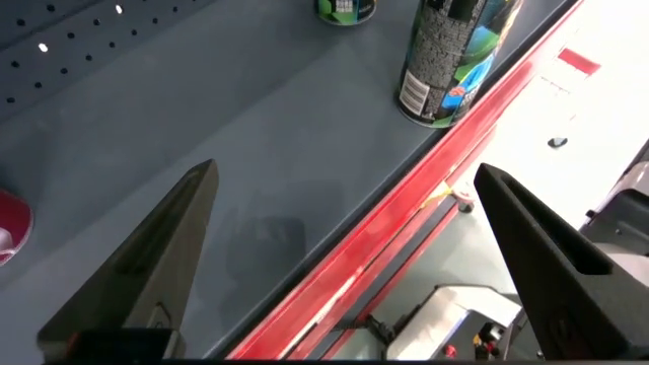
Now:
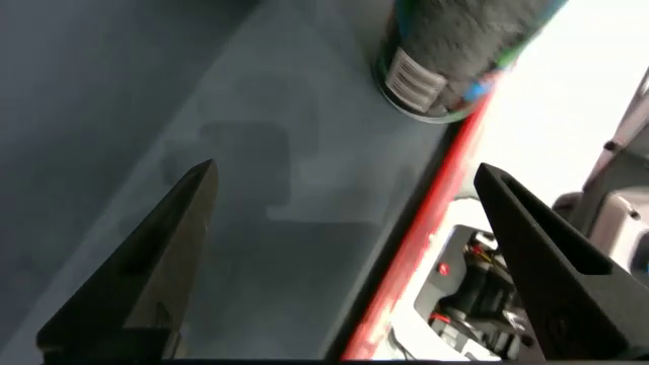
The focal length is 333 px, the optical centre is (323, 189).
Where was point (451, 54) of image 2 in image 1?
[431, 69]
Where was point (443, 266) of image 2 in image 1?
[451, 348]
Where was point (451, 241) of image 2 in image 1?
[462, 326]
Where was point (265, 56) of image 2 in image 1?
[330, 74]
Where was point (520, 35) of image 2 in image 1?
[463, 59]
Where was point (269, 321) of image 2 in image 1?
[293, 211]
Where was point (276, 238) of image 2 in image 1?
[310, 168]
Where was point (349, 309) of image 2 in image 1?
[345, 217]
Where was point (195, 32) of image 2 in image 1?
[293, 55]
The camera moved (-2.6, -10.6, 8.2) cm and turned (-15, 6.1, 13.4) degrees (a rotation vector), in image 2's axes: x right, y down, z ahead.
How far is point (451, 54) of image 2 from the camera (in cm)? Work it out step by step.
Same point in image 1: (431, 69)
Lens distortion: small
With the camera's turn undone = (431, 69) rotated by (15, -6.1, -13.4) degrees = (361, -59)
Disparity in y = -59 - 54 = -113 px
Pixels from centre = -59 - 189 = -248 px
Depth = (focal length * move down - pixels from centre * move ahead) / disparity = (333 * (-10.6) - (-248) * 8.2) / (-113) = (-3529.8 - (-2033.6)) / (-113) = -1496.2 / (-113) = 13.2 cm
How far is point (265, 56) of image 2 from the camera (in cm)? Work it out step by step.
Same point in image 1: (330, 74)
Lens distortion: small
With the camera's turn undone = (330, 74) rotated by (15, -6.1, -13.4) degrees = (251, -30)
Disparity in y = -30 - 56 = -86 px
Pixels from centre = -30 - 189 = -219 px
Depth = (focal length * move down - pixels from centre * move ahead) / disparity = (333 * (-10.6) - (-219) * 8.2) / (-86) = (-3529.8 - (-1795.8)) / (-86) = -1734 / (-86) = 20.2 cm
